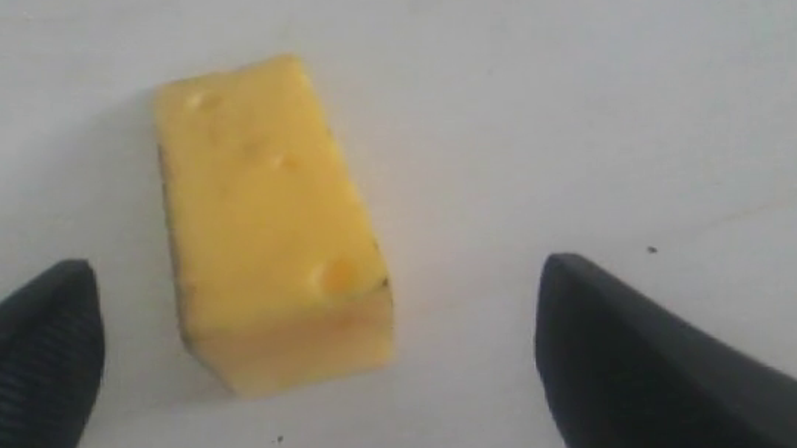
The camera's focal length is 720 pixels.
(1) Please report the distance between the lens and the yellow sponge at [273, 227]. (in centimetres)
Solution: 12.1 cm
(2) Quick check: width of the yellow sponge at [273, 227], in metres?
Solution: 0.033 m
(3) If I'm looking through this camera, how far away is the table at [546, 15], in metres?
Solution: 0.167 m
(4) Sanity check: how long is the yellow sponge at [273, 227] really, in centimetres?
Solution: 6.6 cm
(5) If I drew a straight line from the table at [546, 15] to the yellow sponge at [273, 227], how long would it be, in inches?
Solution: 3.5 in
